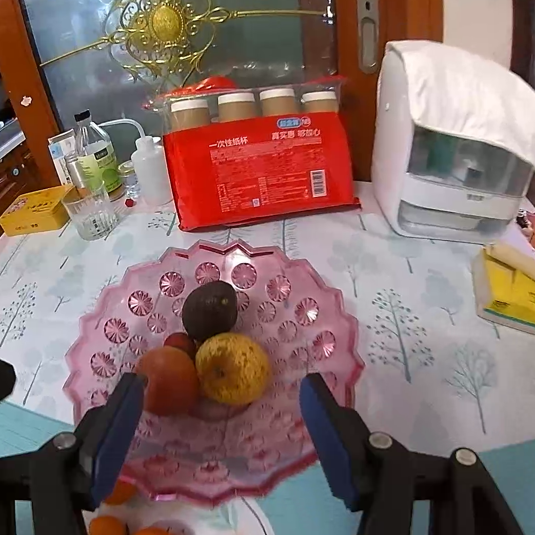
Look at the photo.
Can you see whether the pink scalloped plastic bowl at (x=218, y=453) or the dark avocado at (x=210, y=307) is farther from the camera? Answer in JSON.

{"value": "dark avocado"}

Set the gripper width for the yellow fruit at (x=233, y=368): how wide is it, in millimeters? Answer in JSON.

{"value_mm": 64}

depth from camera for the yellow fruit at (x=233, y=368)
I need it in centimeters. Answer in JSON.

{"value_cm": 26.7}

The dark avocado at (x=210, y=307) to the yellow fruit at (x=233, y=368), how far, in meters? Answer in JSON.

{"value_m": 0.061}

